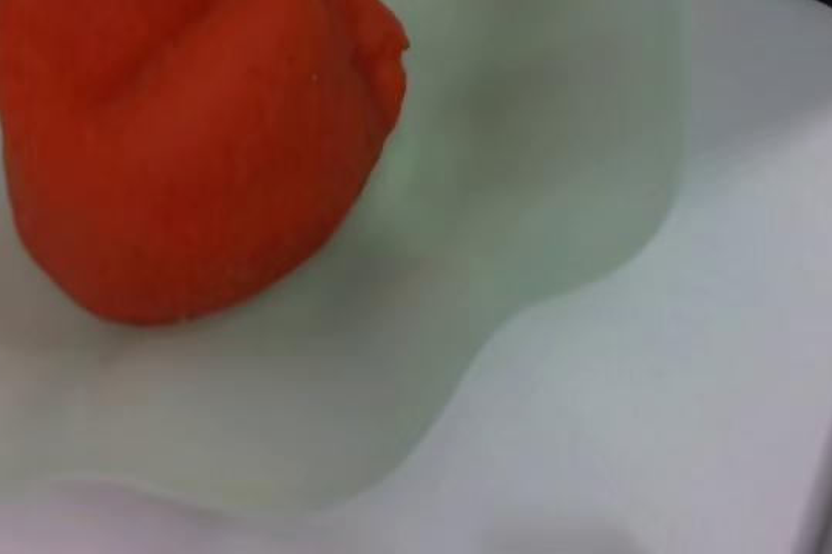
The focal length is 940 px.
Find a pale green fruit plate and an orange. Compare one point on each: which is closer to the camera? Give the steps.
Pale green fruit plate: at (550, 138), depth: about 19.6 cm
Orange: at (186, 91), depth: about 15.6 cm
Compare the depths: 15.6 < 19.6
Closer: orange
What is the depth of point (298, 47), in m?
0.165
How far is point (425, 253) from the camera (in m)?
0.205
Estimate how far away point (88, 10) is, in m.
0.171
